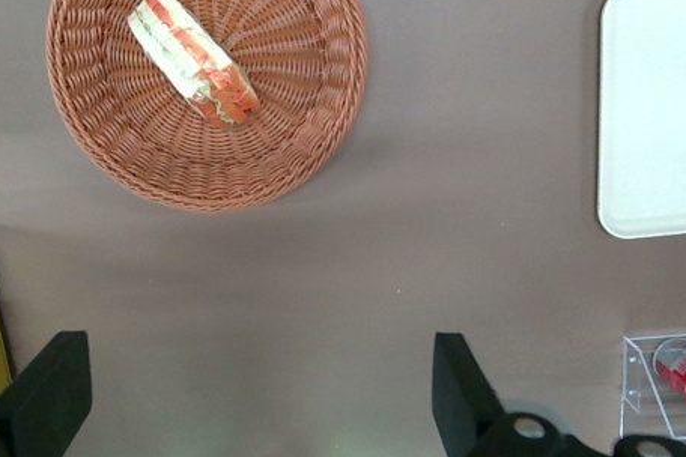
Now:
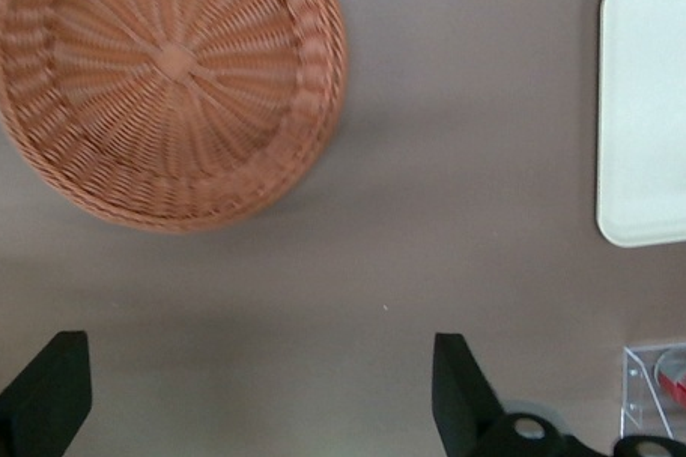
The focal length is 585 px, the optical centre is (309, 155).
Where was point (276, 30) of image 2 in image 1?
[304, 32]
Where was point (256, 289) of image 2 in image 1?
[280, 270]
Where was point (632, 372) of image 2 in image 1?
[631, 359]
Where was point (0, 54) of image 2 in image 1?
[60, 48]
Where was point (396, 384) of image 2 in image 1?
[408, 364]
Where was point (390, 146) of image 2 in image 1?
[406, 140]
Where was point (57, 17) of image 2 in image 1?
[110, 17]
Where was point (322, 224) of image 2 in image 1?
[342, 211]
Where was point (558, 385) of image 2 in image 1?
[561, 371]
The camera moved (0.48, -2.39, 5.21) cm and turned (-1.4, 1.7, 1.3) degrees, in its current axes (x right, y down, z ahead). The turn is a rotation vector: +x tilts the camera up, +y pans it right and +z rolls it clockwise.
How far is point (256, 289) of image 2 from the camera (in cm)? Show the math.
Same point in image 1: (280, 270)
Lens distortion: small
Corrected for the turn = (280, 270) rotated by (1.4, -1.7, -1.3) degrees = (265, 256)
Disparity in y = 256 - 289 = -33 px
Pixels from centre = 256 - 155 = 101 px
Depth = (focal length · move down - pixels from centre · move ahead) / disparity = (585 · (-2.39) - 101 · 5.21) / (-33) = (-1398.15 - 526.21) / (-33) = -1924.36 / (-33) = 58.3 cm
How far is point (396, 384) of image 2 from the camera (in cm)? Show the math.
Same point in image 1: (408, 364)
Lens distortion: small
Corrected for the turn = (408, 364) rotated by (1.4, -1.7, -1.3) degrees = (394, 345)
Disparity in y = 345 - 384 = -39 px
Pixels from centre = 345 - 155 = 190 px
Depth = (focal length · move down - pixels from centre · move ahead) / disparity = (585 · (-2.39) - 190 · 5.21) / (-39) = (-1398.15 - 989.9) / (-39) = -2388.05 / (-39) = 61.2 cm
